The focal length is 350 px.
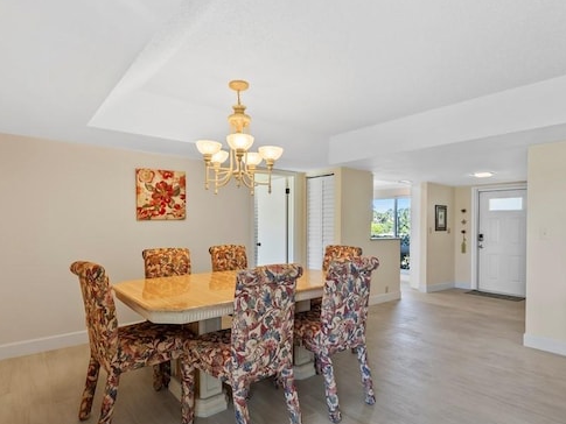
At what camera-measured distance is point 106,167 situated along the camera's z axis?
11.9ft

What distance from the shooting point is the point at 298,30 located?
2069 mm

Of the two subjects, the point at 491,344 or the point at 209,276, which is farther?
the point at 491,344

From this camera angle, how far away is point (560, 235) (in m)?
3.63

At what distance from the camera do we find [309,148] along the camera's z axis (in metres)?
4.43

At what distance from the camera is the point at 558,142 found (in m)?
3.61

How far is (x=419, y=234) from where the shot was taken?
670cm

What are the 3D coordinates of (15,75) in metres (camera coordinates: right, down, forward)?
(-1.57, -0.80, 1.95)

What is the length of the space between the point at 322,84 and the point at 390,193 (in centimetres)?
547

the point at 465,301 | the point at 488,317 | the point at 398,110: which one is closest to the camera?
the point at 398,110

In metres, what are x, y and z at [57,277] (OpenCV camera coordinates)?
(-2.27, 0.66, 3.32)

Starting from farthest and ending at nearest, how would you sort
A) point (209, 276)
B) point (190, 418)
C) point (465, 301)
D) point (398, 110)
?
point (465, 301) > point (398, 110) > point (209, 276) > point (190, 418)

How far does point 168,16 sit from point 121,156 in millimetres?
2579

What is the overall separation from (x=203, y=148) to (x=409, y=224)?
6.08 meters

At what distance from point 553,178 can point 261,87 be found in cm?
298

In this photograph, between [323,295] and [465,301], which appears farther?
[465,301]

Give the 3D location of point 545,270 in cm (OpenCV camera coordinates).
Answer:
(260, 60, 370)

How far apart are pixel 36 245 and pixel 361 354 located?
3.10m

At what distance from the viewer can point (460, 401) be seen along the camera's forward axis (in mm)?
2510

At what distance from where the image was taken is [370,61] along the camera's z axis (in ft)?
8.23

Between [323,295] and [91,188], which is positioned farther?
[91,188]

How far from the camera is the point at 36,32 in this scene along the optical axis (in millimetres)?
1547

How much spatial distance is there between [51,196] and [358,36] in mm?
3082
